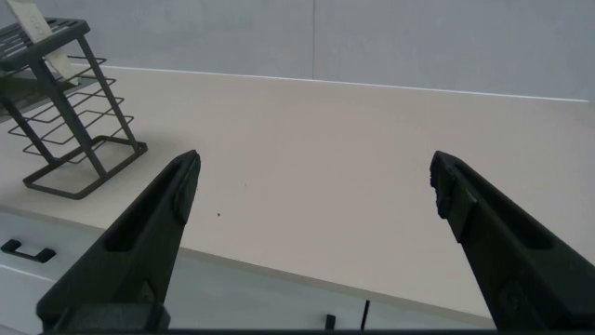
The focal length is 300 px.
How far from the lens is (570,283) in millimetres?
65

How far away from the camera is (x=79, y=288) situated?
0.064 metres

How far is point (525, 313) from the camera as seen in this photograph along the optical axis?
0.234ft

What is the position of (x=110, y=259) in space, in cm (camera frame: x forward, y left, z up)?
(7.1, 4.3, -2.1)

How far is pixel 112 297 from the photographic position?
0.205ft

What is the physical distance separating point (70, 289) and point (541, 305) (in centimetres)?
10.1

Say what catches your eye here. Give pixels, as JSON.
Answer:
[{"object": "rack", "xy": [69, 121]}]

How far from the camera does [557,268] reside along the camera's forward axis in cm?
6.9

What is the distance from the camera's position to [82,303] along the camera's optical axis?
0.200ft

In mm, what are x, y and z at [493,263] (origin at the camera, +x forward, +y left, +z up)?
(84, -55, -27)

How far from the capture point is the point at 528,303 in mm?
70

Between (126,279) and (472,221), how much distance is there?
0.319 feet

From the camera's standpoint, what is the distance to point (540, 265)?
6.9 centimetres

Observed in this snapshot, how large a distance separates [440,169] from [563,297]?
0.195 ft
